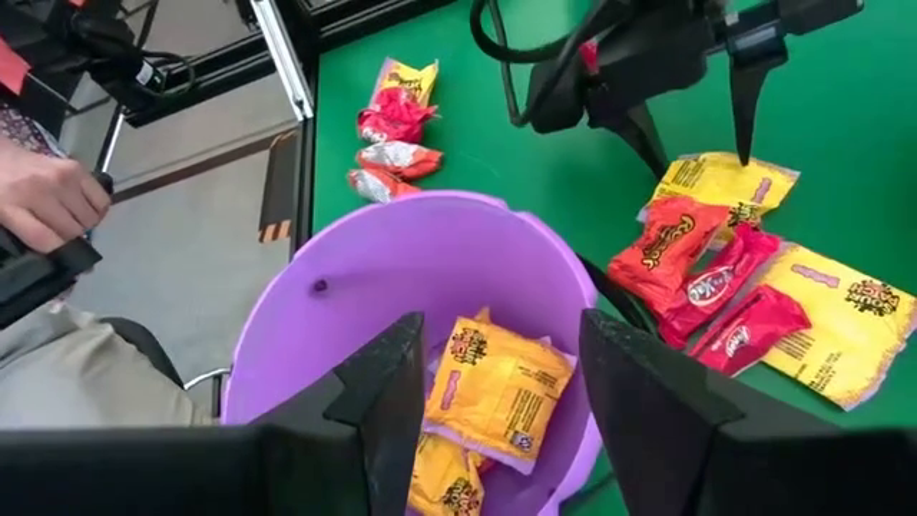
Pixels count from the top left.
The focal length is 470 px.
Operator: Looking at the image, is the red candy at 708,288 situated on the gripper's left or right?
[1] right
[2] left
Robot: [1] right
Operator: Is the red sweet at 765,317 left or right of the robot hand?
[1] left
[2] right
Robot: [2] right
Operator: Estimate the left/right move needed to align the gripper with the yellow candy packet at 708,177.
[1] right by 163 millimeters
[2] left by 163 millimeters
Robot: [1] right by 163 millimeters
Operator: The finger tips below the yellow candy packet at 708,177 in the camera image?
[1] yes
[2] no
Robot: [1] yes
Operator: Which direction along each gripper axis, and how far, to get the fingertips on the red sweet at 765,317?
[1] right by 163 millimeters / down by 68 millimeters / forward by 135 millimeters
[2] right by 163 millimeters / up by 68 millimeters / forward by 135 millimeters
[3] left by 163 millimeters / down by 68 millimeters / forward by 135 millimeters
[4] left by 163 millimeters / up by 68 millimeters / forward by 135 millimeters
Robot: [1] right by 163 millimeters / down by 68 millimeters / forward by 135 millimeters
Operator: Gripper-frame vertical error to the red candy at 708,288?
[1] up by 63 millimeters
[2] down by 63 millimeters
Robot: [2] down by 63 millimeters
